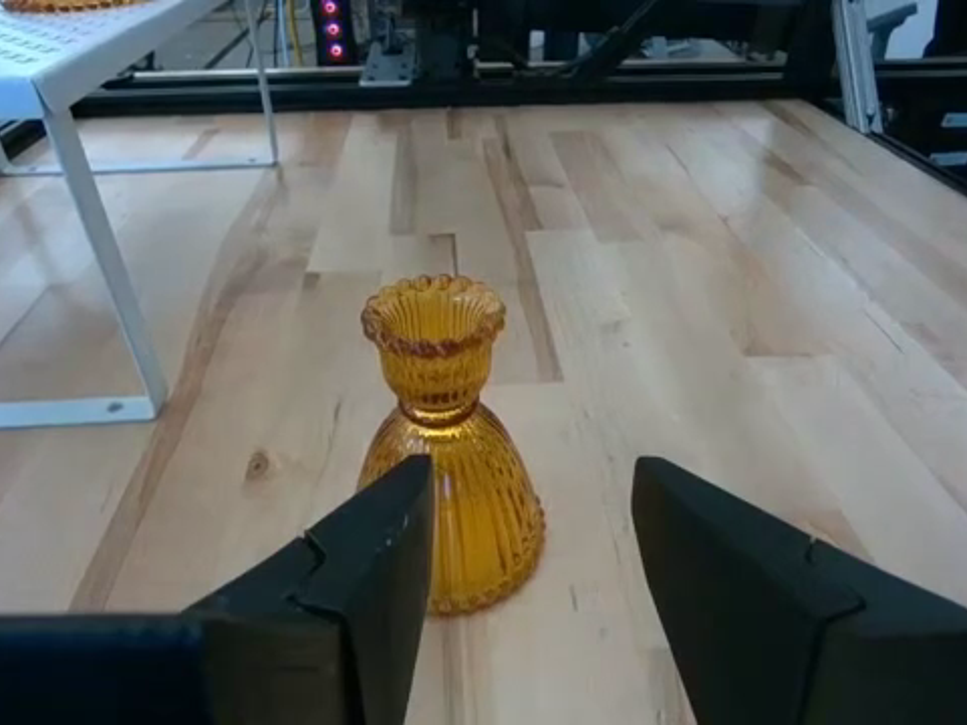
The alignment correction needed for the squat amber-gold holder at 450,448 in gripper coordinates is 1.8 cm left and 2.9 cm down.
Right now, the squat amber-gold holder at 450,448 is 7.7 cm from the gripper tips.
